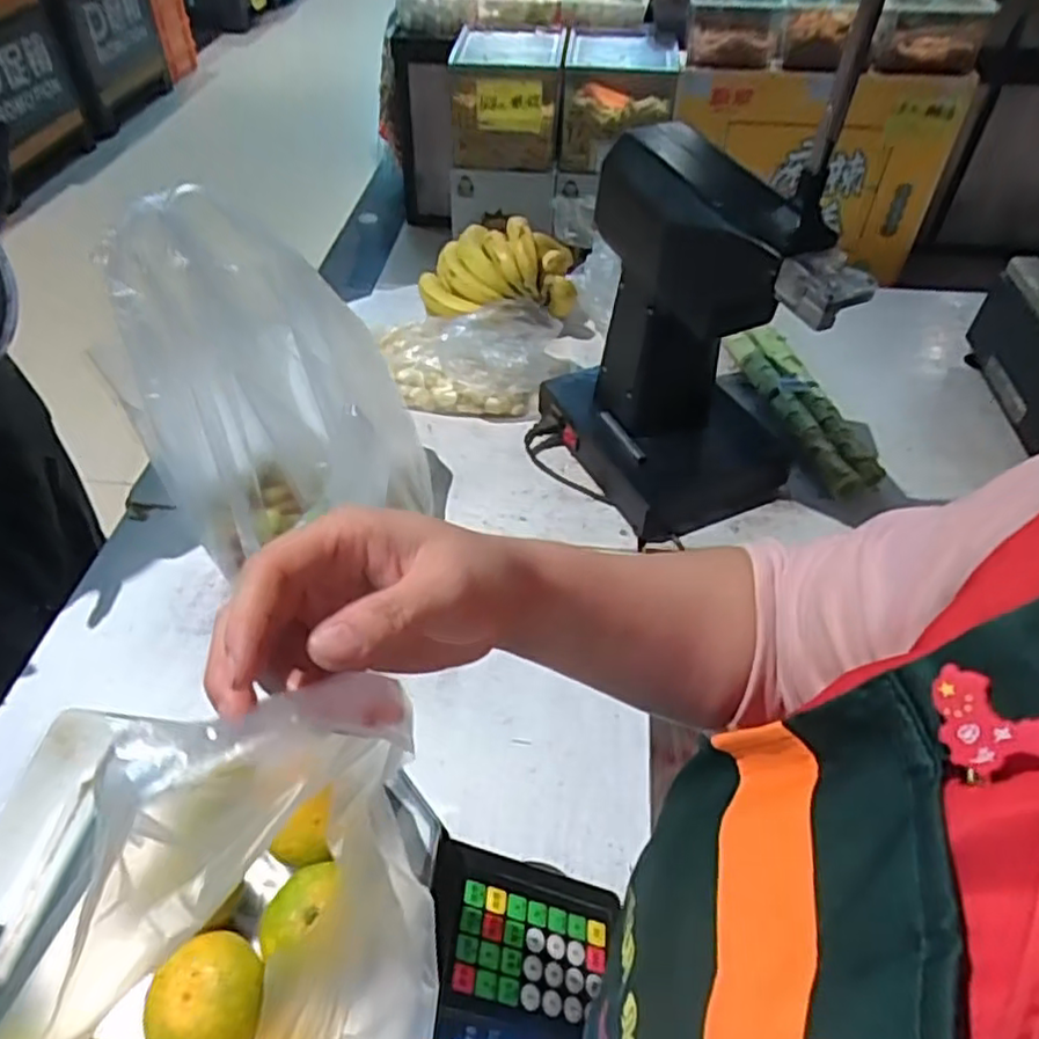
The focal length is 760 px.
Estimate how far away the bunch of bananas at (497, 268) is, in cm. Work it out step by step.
Endpoints: (418, 282), (575, 286)
Real size ≈ 22.6 cm
Size in the image = √((575 − 418)² + (286 − 282)²) = 157 px
Depth = focal length × real size ÷ size in the image = 760 × 22.6 ÷ 157 = 109.4 cm
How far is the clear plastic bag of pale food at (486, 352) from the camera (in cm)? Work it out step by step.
Endpoints: (384, 359), (563, 326)
Real size ≈ 24.9 cm
Size in the image = √((563 − 384)² + (359 − 326)²) = 182 px
Depth = focal length × real size ÷ size in the image = 760 × 24.9 ÷ 182 = 104.0 cm
